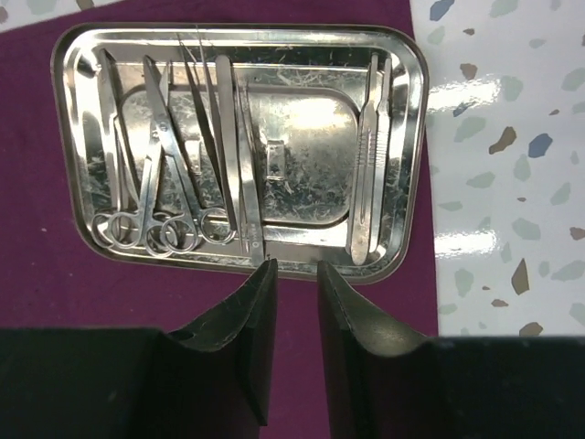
<question>In this wrist-cam shot, is the scissors @ (x=192, y=219) right of the fingers?</question>
<answer>no</answer>
<question>How far must the end effector move forward until its tips are level with the scissors @ (x=192, y=219) (millimetres)? Just the number.</question>
<answer>89</answer>
<question>Lateral offset, tool tip to the shiny rectangular steel tray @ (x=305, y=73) (millimetres)? Just the number. Positive means right.</question>
<answer>+5</answer>
<question>What is the forward (approach-axis) distance from the jaw tips to the shiny rectangular steel tray (millimetres)? Just the number.</question>
<answer>137</answer>
